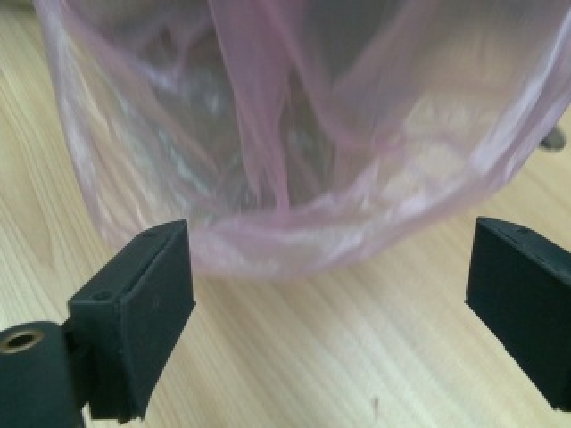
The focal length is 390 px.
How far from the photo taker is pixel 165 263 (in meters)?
0.082

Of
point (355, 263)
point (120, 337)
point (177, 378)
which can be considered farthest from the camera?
point (355, 263)

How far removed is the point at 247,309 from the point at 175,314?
0.129 m

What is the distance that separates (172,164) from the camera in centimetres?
25.0

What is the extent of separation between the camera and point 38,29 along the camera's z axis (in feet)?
0.988

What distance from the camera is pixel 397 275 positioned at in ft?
0.788

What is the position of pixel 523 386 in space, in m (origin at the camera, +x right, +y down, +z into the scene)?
(0.136, 0.099, 0.216)

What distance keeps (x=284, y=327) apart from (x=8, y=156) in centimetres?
19.3

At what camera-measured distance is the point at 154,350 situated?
76mm

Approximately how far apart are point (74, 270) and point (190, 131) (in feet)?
0.349

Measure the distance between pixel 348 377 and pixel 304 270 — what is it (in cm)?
6.3

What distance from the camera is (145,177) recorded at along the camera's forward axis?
244 mm

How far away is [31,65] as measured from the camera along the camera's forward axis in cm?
28.0

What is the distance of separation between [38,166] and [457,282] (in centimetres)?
26.8

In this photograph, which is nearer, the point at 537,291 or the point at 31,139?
the point at 537,291

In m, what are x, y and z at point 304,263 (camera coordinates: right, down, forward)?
(0.011, 0.029, 0.230)

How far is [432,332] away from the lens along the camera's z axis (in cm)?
22.4

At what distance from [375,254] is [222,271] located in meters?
0.097

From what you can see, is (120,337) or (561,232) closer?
(120,337)

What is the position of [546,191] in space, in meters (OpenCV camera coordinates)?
(0.214, -0.018, 0.308)

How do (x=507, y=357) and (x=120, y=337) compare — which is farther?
(x=507, y=357)

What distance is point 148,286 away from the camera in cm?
7.4

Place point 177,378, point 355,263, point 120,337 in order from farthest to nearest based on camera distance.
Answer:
point 355,263, point 177,378, point 120,337
